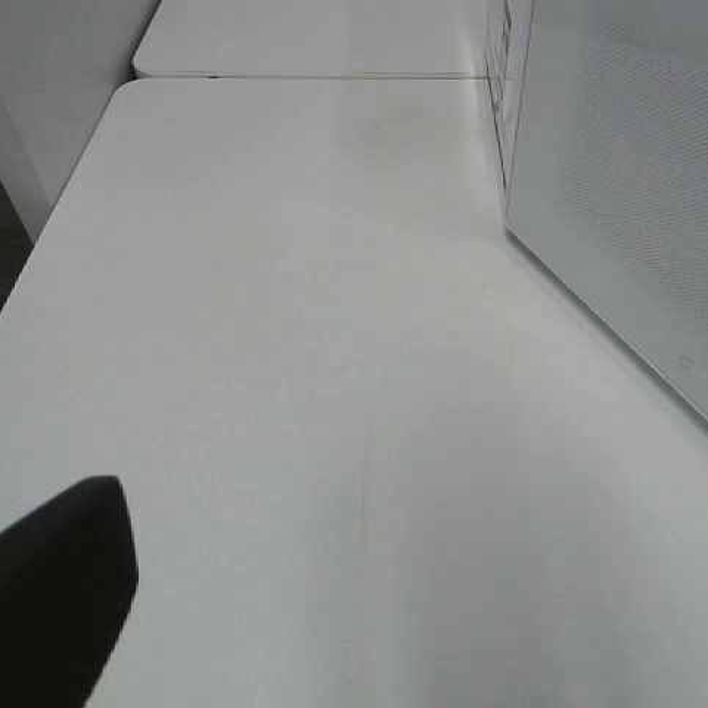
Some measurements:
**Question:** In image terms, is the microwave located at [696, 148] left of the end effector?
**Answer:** No.

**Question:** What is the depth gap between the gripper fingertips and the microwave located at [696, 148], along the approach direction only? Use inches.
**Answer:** 10.1 in.

